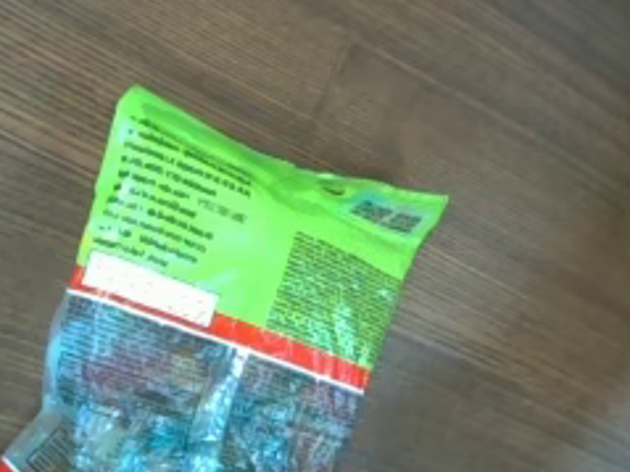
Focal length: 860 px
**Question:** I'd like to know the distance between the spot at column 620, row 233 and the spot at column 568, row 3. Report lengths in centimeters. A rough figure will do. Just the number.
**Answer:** 11

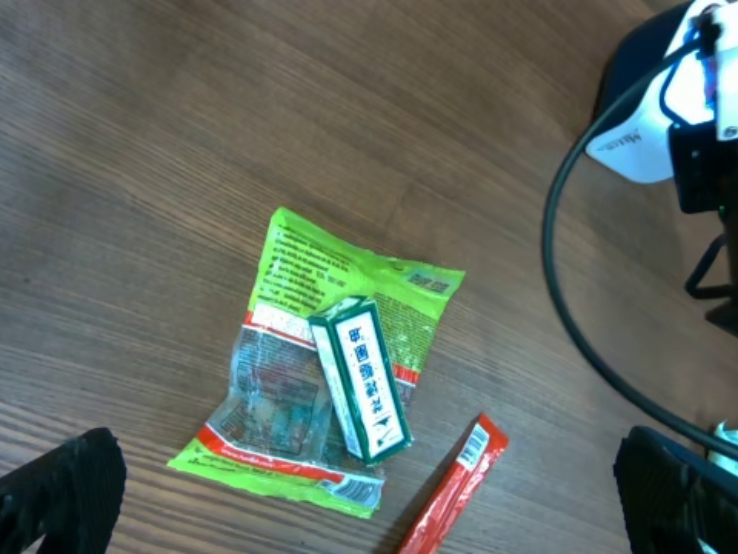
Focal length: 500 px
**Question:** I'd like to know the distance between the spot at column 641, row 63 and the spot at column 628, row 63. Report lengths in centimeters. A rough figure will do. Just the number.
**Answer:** 2

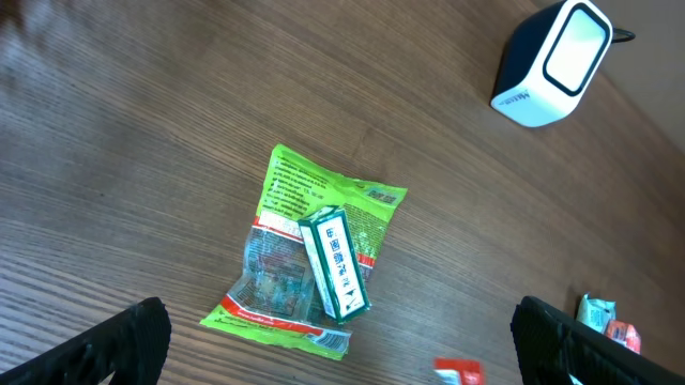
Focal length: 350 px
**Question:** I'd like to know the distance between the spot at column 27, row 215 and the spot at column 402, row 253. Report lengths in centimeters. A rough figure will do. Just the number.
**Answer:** 32

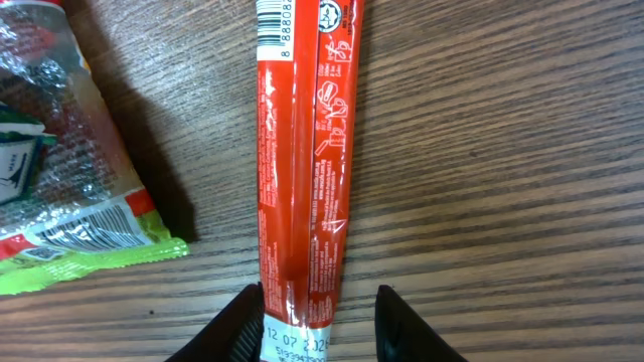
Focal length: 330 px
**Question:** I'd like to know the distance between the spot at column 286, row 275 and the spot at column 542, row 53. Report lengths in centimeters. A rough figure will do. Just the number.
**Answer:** 10

